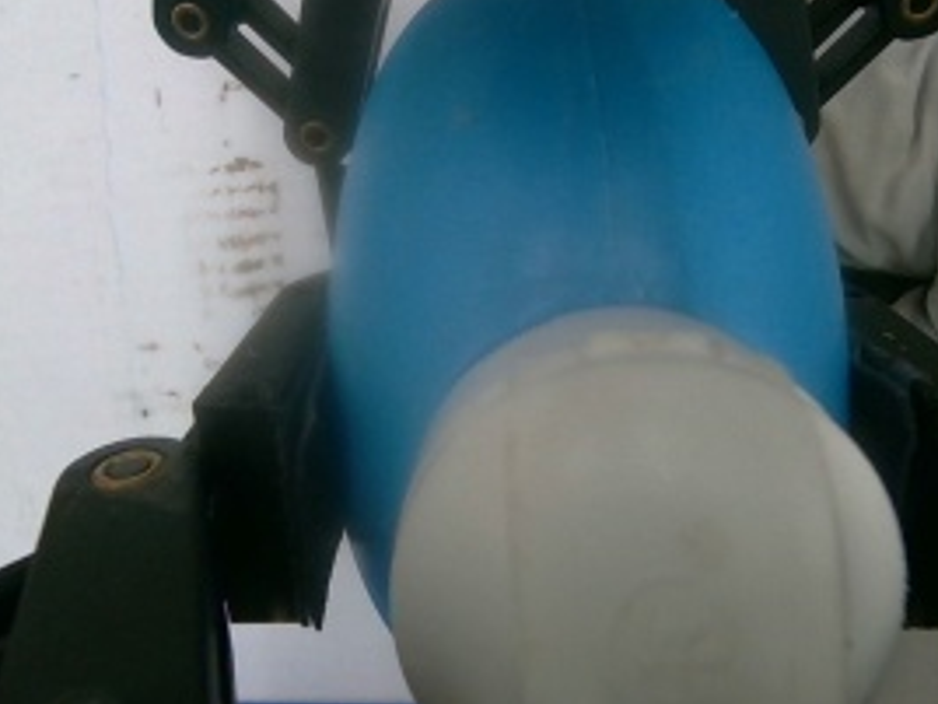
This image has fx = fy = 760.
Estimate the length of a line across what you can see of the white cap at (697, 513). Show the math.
Physical span ~ 3.5 cm
Endpoints: (404, 513), (890, 513)
Span in pixels = 890 - 404 = 486 px
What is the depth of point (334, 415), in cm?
7.9
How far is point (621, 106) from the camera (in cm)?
6.8
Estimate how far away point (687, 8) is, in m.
0.074
